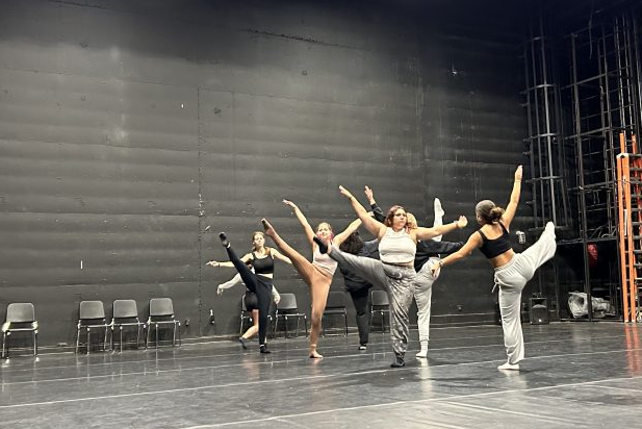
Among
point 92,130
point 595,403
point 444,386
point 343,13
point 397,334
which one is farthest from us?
point 343,13

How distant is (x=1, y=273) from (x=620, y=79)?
12240mm

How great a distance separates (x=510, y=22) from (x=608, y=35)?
208cm

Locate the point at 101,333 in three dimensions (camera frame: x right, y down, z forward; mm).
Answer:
(-3390, 1833, 11890)

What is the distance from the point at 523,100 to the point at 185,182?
7.93 metres

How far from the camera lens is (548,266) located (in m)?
16.1

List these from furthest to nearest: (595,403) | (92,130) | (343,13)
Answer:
(343,13) → (92,130) → (595,403)

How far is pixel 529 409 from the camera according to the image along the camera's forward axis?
4.38 metres

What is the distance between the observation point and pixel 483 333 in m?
12.1

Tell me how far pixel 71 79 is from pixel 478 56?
8.42 meters

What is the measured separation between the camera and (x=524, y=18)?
16.6m

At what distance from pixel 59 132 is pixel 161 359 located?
4.53 metres

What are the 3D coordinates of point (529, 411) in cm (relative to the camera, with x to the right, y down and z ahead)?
(117, 111, 430)

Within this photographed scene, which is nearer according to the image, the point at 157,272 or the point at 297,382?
the point at 297,382

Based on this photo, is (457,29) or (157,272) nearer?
(157,272)

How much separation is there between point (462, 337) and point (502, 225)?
16.6ft

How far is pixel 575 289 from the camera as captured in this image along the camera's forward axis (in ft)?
52.9

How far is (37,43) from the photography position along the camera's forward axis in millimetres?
11917

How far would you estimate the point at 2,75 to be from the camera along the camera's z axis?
11633mm

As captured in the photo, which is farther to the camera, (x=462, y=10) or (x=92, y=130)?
(x=462, y=10)

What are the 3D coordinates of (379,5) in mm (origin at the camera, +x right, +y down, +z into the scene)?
(1163, -4167, 14933)

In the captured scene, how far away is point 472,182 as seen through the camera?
613 inches

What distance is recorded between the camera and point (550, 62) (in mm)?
16470
